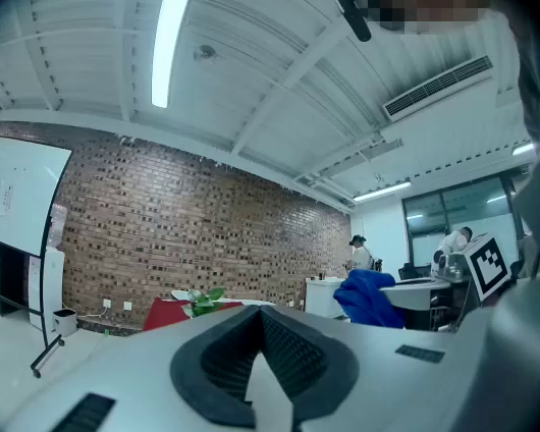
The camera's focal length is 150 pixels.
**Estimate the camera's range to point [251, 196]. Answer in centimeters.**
298.6 centimeters

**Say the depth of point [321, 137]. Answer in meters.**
2.813 meters

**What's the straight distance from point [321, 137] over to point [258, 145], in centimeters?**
127.1 centimeters

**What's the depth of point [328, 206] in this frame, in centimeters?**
446.0 centimeters

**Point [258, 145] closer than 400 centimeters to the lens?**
Yep

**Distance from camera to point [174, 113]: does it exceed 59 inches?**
Yep

